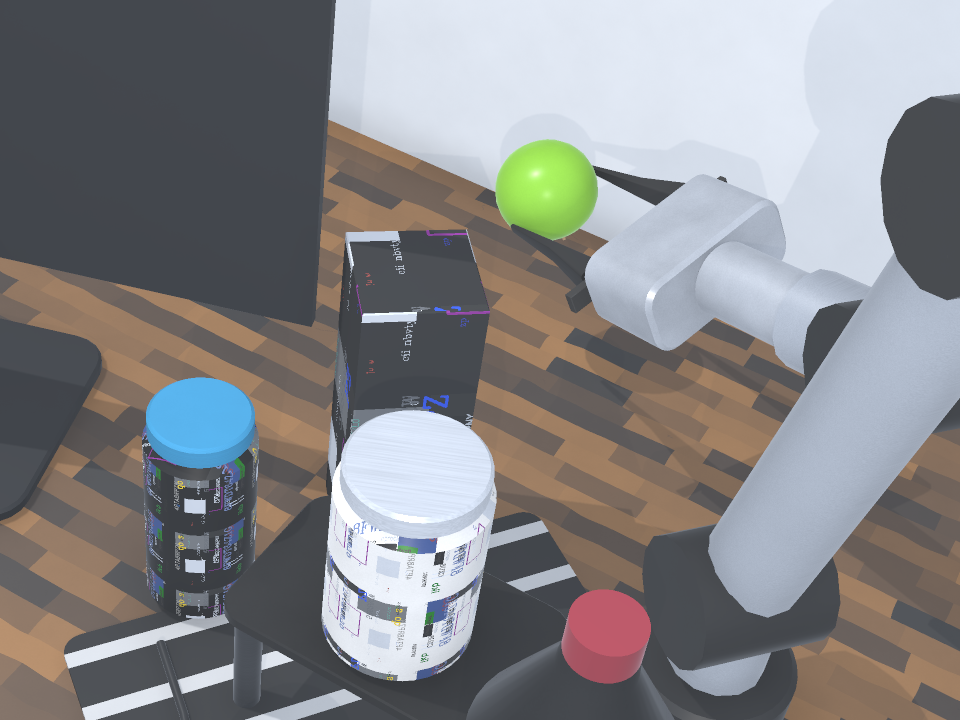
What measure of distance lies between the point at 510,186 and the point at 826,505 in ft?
1.177

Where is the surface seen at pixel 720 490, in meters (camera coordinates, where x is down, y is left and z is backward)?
(0.087, -0.160, -1.061)

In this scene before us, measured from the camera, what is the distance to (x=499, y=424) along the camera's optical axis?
42.61 inches

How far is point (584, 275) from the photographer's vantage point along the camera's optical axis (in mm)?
951

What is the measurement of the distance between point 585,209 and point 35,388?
14.85 inches

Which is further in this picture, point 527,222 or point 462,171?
point 462,171

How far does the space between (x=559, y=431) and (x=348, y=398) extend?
230 millimetres

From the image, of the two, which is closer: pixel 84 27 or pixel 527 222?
pixel 84 27

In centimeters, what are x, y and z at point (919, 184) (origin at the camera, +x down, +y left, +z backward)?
(-6.6, -16.4, -59.5)

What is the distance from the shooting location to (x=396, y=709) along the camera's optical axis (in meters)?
0.806

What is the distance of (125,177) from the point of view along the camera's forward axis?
0.870 meters

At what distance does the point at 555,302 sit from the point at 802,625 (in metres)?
0.399

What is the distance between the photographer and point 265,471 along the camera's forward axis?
3.365ft

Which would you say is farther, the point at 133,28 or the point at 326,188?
the point at 326,188

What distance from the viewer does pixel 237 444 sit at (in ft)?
2.765

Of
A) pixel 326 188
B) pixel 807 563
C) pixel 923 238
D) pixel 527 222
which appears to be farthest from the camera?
pixel 326 188

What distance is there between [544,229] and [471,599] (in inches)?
12.08

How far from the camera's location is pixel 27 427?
1.015m

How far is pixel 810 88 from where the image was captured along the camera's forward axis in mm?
1083

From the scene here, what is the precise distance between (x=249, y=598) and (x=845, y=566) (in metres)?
0.400

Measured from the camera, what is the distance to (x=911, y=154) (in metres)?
0.597

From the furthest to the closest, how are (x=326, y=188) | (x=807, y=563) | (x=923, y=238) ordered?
(x=326, y=188)
(x=807, y=563)
(x=923, y=238)

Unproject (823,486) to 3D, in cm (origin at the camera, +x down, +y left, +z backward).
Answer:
(5.8, -15.8, -73.2)
